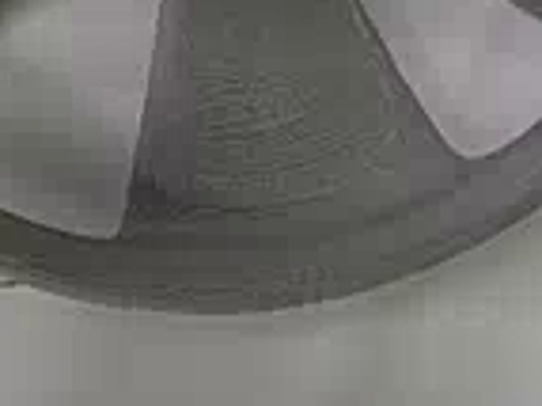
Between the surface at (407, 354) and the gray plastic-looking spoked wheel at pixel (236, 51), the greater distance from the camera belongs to the surface at (407, 354).
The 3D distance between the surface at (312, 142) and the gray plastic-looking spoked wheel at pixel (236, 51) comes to 1.3 inches.
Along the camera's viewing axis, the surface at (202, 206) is 8.9 inches out.
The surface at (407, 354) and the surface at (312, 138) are 2.9 inches apart.
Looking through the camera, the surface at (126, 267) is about 7.8 inches away.
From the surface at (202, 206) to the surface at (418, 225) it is 2.3 inches.
